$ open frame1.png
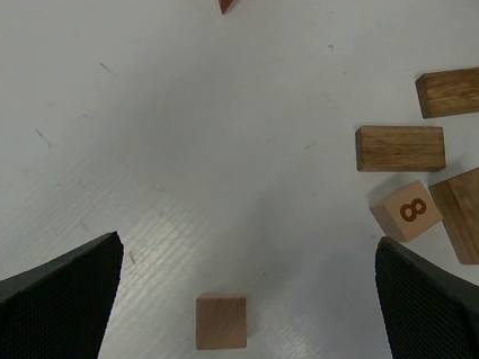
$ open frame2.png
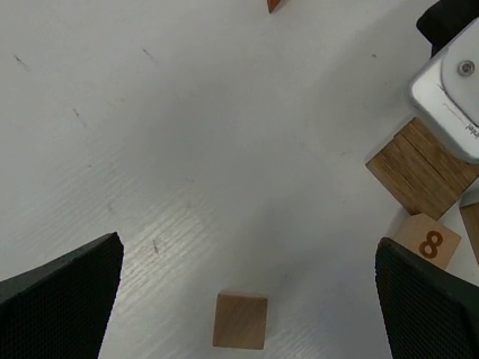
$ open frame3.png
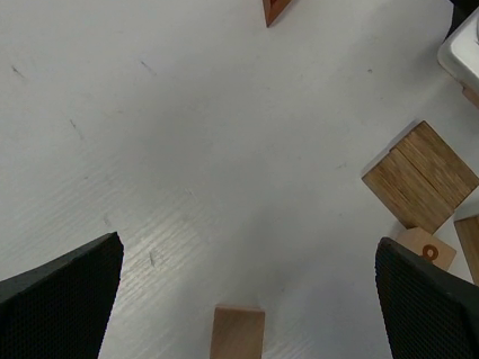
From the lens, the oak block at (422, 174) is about 0.296 m away.
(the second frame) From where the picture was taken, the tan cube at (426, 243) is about 0.267 m away.
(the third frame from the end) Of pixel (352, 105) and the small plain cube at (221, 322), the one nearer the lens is the small plain cube at (221, 322).
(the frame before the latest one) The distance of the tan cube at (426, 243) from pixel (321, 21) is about 0.175 m.
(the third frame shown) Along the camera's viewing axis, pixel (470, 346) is 0.077 m out.
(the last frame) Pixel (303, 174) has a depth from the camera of 0.305 m.
